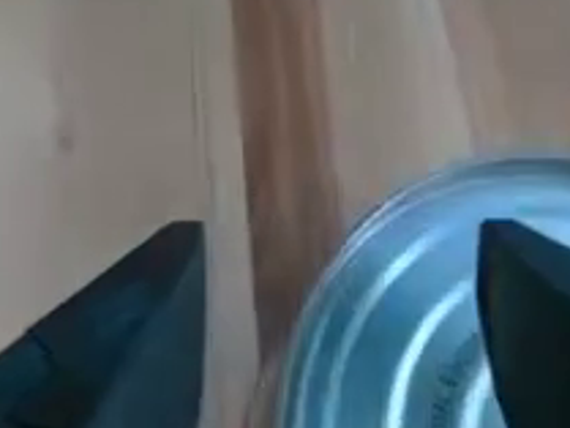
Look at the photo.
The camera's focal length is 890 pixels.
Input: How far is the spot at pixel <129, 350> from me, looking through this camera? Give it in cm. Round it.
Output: About 7 centimeters.
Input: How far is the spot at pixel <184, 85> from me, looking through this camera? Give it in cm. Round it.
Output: About 16 centimeters.
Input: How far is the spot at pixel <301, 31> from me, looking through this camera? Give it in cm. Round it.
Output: About 17 centimeters.
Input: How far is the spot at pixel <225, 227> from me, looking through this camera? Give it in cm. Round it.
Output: About 15 centimeters.
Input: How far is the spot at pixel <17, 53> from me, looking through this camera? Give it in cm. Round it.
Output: About 15 centimeters.
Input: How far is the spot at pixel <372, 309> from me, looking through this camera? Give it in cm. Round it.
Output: About 12 centimeters.
